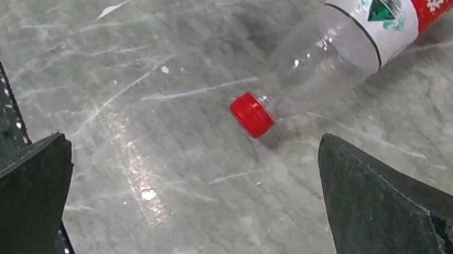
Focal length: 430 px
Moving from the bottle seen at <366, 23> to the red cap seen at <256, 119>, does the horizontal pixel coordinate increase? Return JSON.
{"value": "no"}
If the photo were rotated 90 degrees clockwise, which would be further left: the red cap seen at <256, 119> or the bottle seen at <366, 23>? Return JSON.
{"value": "the red cap"}
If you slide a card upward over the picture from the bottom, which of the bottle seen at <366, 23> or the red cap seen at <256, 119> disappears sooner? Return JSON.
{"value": "the red cap"}
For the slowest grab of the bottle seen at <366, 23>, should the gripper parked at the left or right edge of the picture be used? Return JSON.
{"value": "left"}
